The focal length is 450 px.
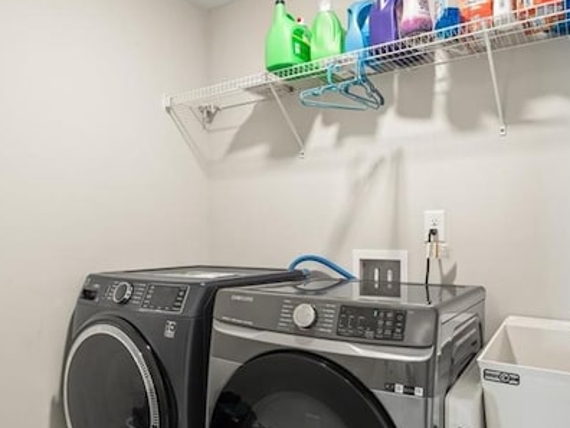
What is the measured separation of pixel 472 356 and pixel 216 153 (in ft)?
5.27

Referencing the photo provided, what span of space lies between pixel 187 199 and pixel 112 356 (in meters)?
0.97

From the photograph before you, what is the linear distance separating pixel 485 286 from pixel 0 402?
1773mm

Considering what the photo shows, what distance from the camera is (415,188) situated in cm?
180

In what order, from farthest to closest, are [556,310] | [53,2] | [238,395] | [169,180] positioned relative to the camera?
1. [169,180]
2. [53,2]
3. [556,310]
4. [238,395]

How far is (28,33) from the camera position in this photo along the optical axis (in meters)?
1.72

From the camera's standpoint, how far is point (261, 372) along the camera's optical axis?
1206 millimetres

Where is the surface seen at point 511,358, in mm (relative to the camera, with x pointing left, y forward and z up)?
(-743, 1452, -473)

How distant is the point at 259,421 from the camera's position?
1215mm

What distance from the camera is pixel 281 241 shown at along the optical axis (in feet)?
7.10

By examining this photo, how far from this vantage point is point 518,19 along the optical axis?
1.37 m

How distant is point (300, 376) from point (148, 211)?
127cm

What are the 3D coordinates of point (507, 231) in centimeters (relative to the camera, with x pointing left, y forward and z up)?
(-79, 159, -6)

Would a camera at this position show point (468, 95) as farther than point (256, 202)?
No

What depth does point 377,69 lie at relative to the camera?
174 cm

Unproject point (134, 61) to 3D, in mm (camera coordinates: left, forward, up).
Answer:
(678, 2093, 686)

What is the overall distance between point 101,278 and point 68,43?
0.94 metres

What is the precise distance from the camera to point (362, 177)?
1.94 meters

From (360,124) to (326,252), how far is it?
0.58 meters

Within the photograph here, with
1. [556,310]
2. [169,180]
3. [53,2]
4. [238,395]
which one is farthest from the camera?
[169,180]

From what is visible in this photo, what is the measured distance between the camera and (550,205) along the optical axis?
4.96 feet

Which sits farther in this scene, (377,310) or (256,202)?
(256,202)

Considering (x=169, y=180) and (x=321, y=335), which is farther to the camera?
(x=169, y=180)
